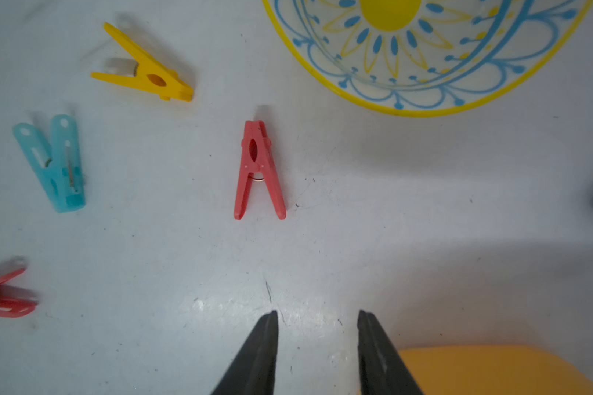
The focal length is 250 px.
In image coordinates where x increases rightward, what sign, negative or positive, does the horizontal displacement from the clip near (154,79) to the teal clothespin near (56,167) have?
Answer:
negative
Wedging a spacer between the teal clothespin near (56,167) and the clip near (154,79), should it be placed just left or right of the teal clothespin near (56,167) in the image?
Answer:
right
Ranked by vertical place in the image, with rank 1 nearest the top edge, which of the clip near (154,79) or the red clothespin near (257,158) has the lower-numbered rank?
Answer:
the clip
Cutting away the image from the top down, is the red clothespin near (257,158) gone before the clip near (154,79)?
Answer:
no
